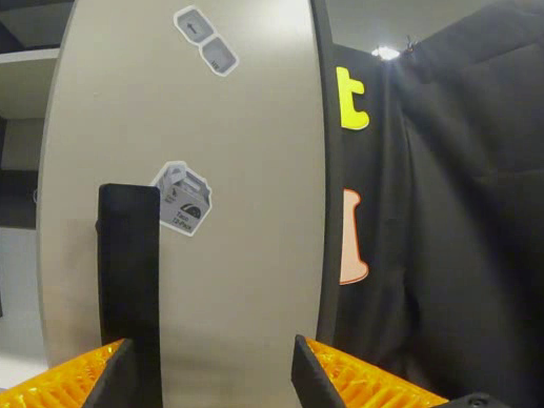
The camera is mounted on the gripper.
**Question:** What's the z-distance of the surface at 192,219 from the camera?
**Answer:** about 26.5 cm

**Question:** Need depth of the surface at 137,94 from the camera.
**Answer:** about 24.4 cm

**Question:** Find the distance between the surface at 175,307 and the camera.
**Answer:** about 25.8 cm

